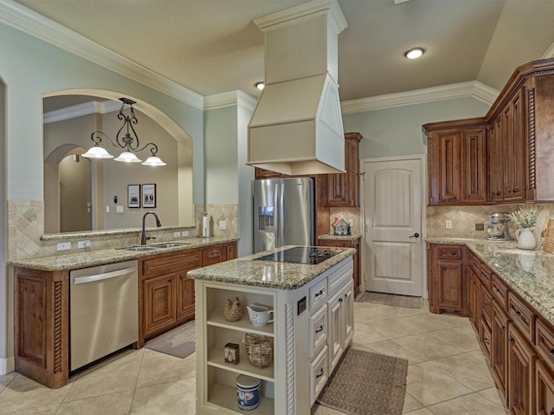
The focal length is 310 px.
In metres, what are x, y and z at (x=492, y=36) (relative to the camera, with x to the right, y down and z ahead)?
(2.07, -1.65, 2.90)

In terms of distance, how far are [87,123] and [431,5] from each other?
17.4 feet

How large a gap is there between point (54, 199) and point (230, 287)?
5031 mm

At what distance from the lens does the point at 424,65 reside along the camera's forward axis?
3.56m

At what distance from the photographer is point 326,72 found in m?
2.45

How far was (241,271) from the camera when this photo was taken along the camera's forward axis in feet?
6.59

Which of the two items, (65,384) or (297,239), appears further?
(297,239)

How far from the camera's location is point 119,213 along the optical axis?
216 inches

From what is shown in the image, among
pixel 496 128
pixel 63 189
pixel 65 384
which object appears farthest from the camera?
pixel 63 189

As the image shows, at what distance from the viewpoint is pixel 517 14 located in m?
2.45

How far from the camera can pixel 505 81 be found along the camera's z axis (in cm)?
355

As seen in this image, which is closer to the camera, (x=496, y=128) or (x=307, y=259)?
(x=307, y=259)

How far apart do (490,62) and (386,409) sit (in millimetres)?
3674

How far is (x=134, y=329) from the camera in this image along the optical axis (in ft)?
9.76

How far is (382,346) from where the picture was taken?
2937mm

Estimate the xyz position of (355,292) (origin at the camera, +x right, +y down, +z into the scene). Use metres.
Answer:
(1.20, 1.28, 4.63)

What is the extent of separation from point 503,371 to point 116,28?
4151 millimetres

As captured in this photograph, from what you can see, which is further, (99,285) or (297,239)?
(297,239)

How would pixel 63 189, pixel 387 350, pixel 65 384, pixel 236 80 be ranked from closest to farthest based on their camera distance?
pixel 65 384 < pixel 387 350 < pixel 236 80 < pixel 63 189

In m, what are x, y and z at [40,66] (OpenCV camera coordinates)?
(-2.10, -1.26, 2.80)

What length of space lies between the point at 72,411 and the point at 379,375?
2.21 metres

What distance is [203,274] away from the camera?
1.94m

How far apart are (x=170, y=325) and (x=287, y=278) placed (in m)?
2.17
